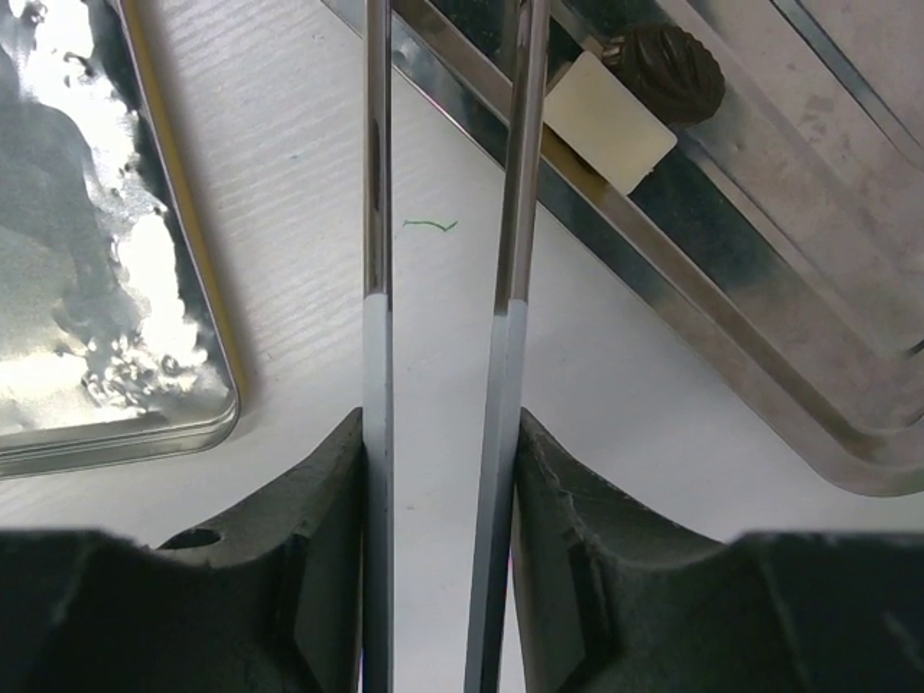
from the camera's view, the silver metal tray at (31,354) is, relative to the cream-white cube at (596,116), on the left.
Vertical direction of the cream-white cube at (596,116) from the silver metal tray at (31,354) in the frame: up
